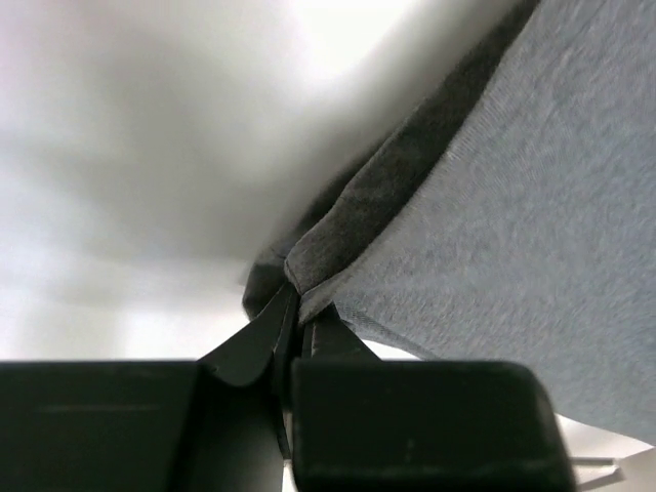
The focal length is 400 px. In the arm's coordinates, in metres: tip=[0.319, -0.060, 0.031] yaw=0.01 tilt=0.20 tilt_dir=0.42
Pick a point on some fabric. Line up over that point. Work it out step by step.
Fabric: at (516, 255)
Going straight down, the gripper lands at: (298, 256)
Offset right in the picture ≈ 0.094 m
Offset up in the picture ≈ -0.008 m
Picture right, in the arm's axes = (cos(yaw), sin(yaw)) = (cos(0.01), sin(0.01)) = (1.000, 0.010)
Picture up, in the arm's axes = (-sin(yaw), cos(yaw)) = (-0.010, 1.000)
Move = offset right × picture right + offset up × picture up = 0.094 × (1.000, 0.010) + (-0.008) × (-0.010, 1.000) = (0.094, -0.007) m
New position = tip + move = (0.319, -0.060) + (0.094, -0.007) = (0.413, -0.067) m
Length of the move = √(0.094² + (-0.007)²) = 0.094 m
Already lined up (within 0.02 m)? 0.094 ≥ 0.02, so no
